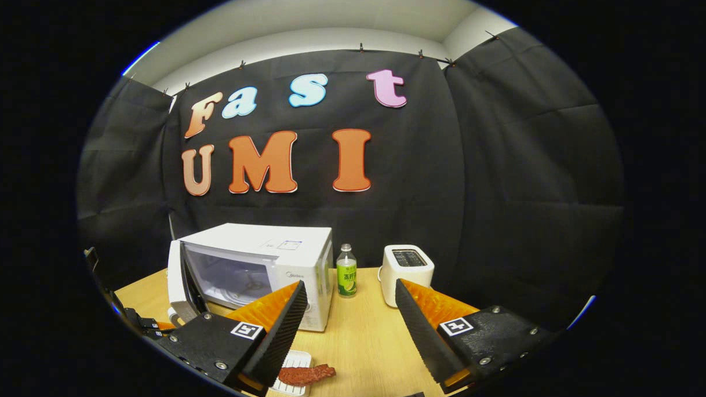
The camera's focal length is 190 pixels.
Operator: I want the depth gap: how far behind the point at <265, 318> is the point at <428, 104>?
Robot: About 68.8 centimetres.
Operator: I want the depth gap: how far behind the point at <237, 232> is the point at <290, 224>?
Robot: About 29.4 centimetres.
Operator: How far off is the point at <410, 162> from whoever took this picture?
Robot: About 78.2 centimetres.
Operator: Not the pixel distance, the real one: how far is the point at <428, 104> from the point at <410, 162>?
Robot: About 38.0 centimetres.
